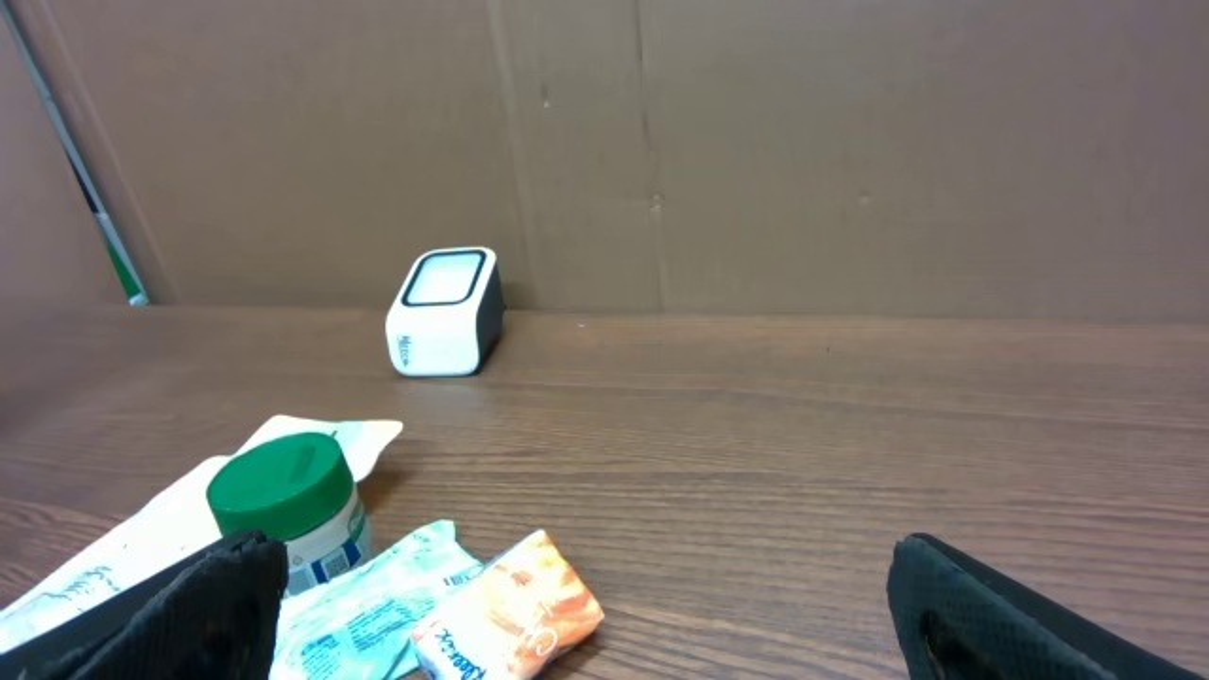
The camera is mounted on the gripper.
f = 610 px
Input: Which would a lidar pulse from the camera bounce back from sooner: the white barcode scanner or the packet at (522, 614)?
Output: the packet
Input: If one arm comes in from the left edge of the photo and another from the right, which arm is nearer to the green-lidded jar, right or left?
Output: left
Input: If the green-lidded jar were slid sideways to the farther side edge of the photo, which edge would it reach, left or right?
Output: right
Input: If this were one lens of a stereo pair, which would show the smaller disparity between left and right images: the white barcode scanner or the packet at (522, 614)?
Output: the white barcode scanner
